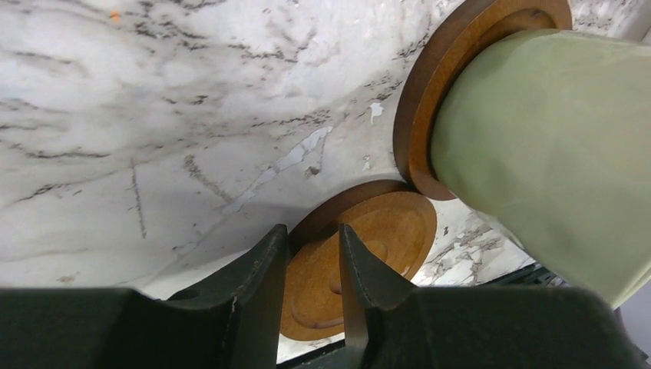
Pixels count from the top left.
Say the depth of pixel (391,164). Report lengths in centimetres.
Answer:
approximately 16.6 centimeters
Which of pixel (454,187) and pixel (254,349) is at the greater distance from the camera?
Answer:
pixel (454,187)
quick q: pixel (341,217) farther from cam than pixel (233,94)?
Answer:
yes
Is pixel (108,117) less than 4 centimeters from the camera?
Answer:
no
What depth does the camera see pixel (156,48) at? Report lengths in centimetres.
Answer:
approximately 8.9 centimeters
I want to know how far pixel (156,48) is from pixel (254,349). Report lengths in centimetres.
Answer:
approximately 8.2 centimeters
